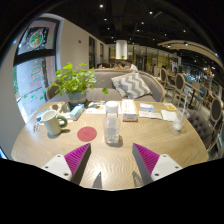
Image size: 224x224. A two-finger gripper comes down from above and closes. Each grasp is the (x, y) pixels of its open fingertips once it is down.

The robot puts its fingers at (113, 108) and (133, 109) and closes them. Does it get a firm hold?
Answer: No

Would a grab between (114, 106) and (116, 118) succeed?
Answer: Yes

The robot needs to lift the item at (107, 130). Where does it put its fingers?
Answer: [[99, 112], [124, 113]]

